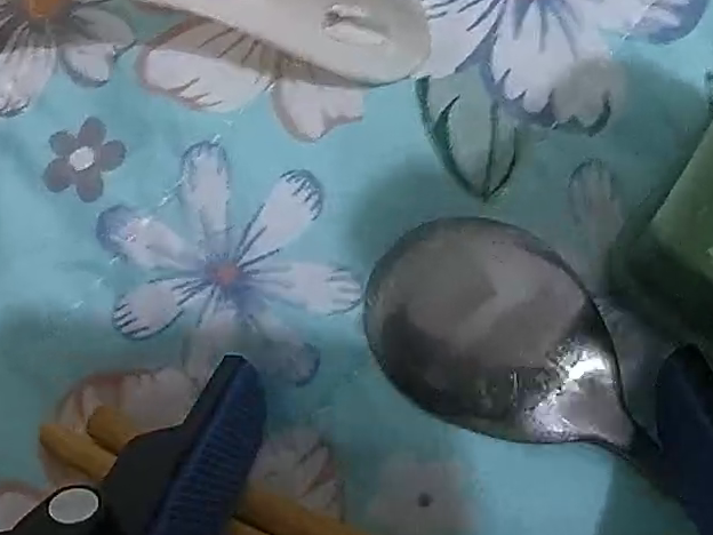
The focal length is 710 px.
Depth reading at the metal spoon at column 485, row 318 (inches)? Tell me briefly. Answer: In camera coordinates, the metal spoon at column 485, row 318 has a depth of 5.1 inches.
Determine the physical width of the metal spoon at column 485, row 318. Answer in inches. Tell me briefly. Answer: To grasp the metal spoon at column 485, row 318, the gripper must open about 1.8 inches.
